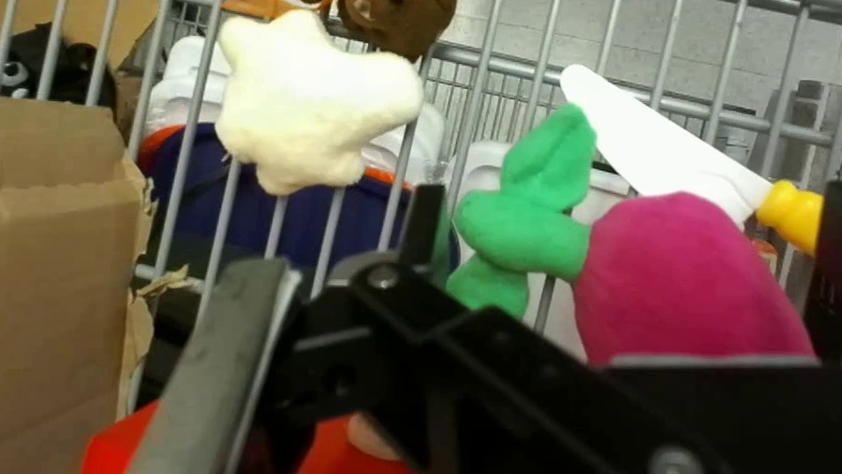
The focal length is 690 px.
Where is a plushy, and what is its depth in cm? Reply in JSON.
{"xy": [317, 97], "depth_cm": 21.7}
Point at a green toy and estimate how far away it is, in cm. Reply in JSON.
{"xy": [517, 227], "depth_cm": 21.7}
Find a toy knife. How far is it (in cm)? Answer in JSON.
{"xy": [658, 156], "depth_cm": 22.6}
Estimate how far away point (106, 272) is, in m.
0.243
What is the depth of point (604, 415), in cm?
8.2
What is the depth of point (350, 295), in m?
0.115
